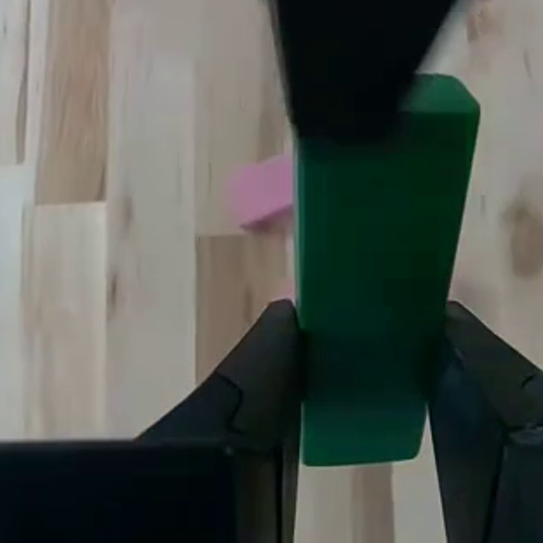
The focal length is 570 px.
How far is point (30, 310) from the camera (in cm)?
27.3
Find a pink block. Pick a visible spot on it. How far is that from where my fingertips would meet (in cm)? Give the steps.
Where the fingertips would meet: pixel (355, 333), depth ~ 11.0 cm
Pink block: pixel (261, 183), depth ~ 25.6 cm
Ahead = object depth - fingertip depth = 25.6 - 11.0 = 14.6 cm
Right of the fingertips ~ -2.9 cm
Down from the fingertips ~ -4.2 cm
Straight-line distance = sqrt(ahead**2 + right**2 + down**2) = sqrt(14.6**2 + (-2.9)**2 + (-4.2)**2) = 15.5 cm
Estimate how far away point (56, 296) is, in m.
0.272
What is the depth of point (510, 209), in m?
0.255
